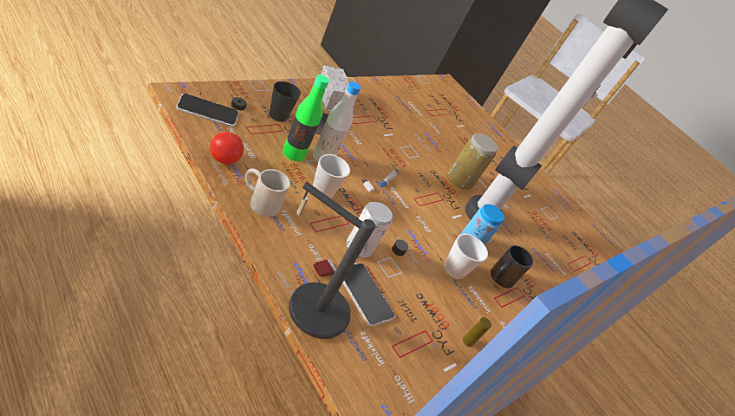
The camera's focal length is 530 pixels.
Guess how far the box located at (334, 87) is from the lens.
About 1.52 meters.
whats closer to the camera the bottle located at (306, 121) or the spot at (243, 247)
The spot at (243, 247).
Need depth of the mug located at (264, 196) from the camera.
About 1.13 meters.
